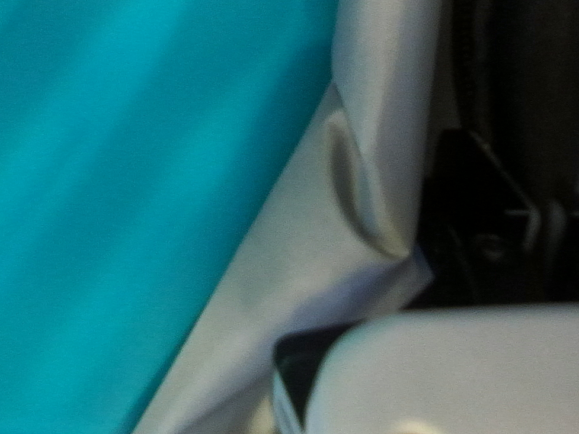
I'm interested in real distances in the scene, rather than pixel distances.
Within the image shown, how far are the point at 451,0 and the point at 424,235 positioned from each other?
4.9cm

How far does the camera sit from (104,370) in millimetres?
145

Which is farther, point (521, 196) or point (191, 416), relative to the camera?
point (191, 416)

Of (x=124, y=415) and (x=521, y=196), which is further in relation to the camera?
(x=124, y=415)

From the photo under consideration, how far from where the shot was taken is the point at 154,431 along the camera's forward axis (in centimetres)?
15.4

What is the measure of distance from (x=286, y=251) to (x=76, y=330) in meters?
0.050

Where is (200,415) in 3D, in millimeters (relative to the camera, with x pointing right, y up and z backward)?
(-22, -48, -154)

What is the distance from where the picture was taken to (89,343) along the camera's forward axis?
0.459 ft

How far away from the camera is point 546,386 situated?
8.0 centimetres

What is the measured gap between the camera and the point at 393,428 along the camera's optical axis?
0.250 ft

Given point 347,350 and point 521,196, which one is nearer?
point 347,350

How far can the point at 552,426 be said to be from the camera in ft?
0.244

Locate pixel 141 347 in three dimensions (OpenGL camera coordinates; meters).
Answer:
(-0.036, -0.031, -0.150)

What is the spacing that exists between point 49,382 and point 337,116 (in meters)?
0.086

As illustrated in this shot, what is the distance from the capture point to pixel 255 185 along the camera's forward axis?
0.151 m

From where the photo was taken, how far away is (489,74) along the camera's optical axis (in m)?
0.129

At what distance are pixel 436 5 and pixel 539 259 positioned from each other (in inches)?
2.18

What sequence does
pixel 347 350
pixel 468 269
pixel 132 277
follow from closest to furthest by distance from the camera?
pixel 347 350, pixel 468 269, pixel 132 277

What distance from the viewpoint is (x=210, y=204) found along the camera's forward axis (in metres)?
0.145

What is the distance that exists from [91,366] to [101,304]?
1.6 centimetres

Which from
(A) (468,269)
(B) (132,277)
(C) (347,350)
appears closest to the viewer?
(C) (347,350)

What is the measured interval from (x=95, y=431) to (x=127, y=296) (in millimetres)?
36

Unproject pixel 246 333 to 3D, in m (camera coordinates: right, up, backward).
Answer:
(-0.010, -0.027, -0.146)
